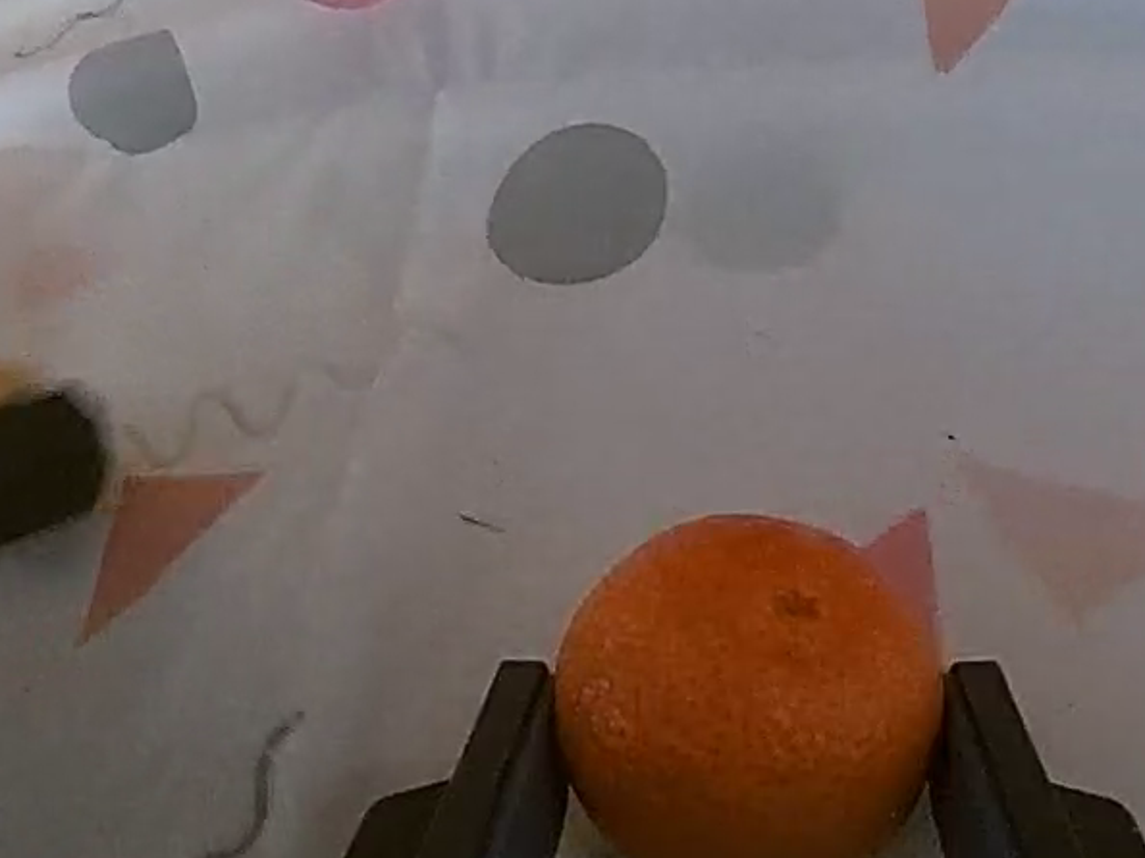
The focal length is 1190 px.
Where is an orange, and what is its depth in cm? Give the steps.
Pixel: (745, 679)
Edges: (556, 704), (939, 704)
Apparent size = 939 - 556 = 383 px
Physical size ≈ 3.5 cm
Depth = focal length * physical size / apparent size = 1190 * 3.5 / 383 = 10.9 cm
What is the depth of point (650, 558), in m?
0.112
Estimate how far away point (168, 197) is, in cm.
20.2
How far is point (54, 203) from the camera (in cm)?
20.4
